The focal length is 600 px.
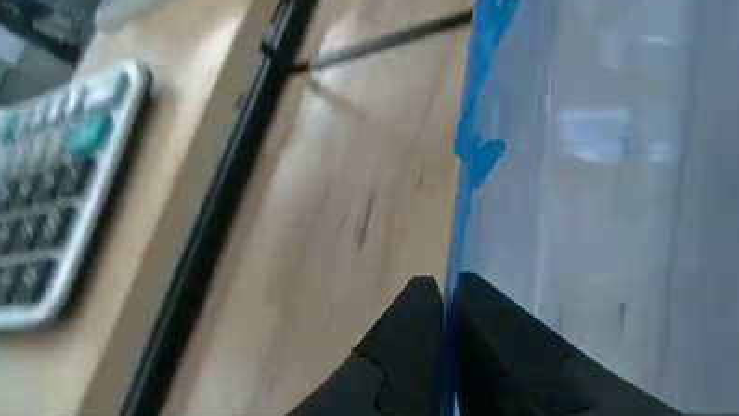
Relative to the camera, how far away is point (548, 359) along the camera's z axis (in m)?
0.072

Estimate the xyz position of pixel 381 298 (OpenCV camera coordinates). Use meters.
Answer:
(0.007, 0.050, 0.334)

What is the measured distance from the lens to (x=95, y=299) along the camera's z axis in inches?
8.62

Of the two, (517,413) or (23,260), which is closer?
(517,413)

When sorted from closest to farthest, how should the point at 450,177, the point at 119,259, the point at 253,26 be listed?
the point at 119,259 → the point at 253,26 → the point at 450,177

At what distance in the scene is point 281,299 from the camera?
0.392 meters

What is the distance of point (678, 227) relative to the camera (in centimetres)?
24.0

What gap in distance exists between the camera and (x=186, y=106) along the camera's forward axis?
0.242 m

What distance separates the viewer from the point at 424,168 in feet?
1.166

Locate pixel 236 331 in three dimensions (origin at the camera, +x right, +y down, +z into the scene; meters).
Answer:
(-0.089, 0.083, 0.409)

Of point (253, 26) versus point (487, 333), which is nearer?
point (487, 333)

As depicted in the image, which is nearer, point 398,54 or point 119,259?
point 119,259

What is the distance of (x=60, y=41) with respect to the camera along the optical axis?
3.479 metres

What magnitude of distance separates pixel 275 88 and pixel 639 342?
0.370 m

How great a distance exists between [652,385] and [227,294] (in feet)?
0.977

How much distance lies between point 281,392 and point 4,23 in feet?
12.218

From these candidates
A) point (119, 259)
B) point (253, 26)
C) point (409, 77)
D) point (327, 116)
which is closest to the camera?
point (119, 259)

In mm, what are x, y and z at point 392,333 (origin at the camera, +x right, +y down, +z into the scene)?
(3, 17, 81)

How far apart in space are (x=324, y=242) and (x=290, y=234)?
3.8 centimetres

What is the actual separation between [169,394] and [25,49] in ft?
12.833

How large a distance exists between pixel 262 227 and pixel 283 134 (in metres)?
0.082

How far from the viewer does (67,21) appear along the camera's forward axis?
3451mm

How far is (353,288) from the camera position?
1.156ft
